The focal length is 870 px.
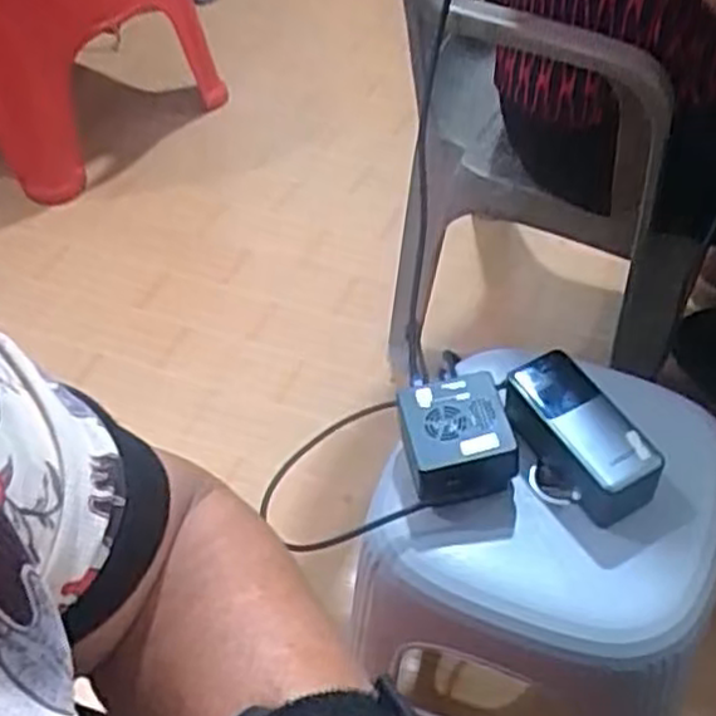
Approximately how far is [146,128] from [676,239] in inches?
46.24

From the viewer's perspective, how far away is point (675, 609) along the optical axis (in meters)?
0.566

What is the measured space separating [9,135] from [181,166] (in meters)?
0.326

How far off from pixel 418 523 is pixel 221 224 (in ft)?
2.615

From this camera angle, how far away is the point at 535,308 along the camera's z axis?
130.4 centimetres

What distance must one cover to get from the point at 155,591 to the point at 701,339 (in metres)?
0.784

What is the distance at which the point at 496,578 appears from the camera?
1.959 feet

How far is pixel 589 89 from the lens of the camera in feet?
2.536

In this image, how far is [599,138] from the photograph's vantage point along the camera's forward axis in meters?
0.855

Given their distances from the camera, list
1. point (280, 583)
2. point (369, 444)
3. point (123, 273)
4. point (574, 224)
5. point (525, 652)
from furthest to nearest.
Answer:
point (123, 273) > point (369, 444) > point (574, 224) > point (525, 652) > point (280, 583)

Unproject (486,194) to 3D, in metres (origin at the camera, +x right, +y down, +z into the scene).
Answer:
(0.135, -0.168, 0.909)

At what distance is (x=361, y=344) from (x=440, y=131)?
345 mm

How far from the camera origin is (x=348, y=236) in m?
1.337

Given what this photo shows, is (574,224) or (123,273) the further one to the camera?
(123,273)

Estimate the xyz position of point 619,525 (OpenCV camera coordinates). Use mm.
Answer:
(191, 122, 610)

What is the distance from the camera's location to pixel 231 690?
24.1cm

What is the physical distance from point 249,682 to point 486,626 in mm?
372

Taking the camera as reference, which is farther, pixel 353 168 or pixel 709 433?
pixel 353 168

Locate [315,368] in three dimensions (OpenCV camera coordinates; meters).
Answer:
(-0.052, 0.016, 1.145)

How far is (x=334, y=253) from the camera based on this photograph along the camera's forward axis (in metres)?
1.285

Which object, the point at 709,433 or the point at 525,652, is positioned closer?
the point at 525,652

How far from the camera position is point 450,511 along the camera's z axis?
614 mm

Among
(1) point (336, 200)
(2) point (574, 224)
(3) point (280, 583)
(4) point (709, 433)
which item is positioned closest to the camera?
(3) point (280, 583)
